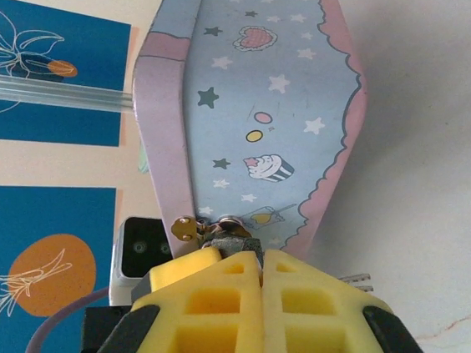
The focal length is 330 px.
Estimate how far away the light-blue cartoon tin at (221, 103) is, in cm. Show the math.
True size ≈ 7.5 cm
Edge pixels: (133, 102), (364, 107)
Size in pixels = √((364 - 133)² + (107 - 102)²) = 231 px
Depth = focal length × true size / size in pixels = 330 × 7.5 / 231 = 10.7 cm
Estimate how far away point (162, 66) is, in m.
0.101
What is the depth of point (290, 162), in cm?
12.2
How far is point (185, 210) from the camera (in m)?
0.142
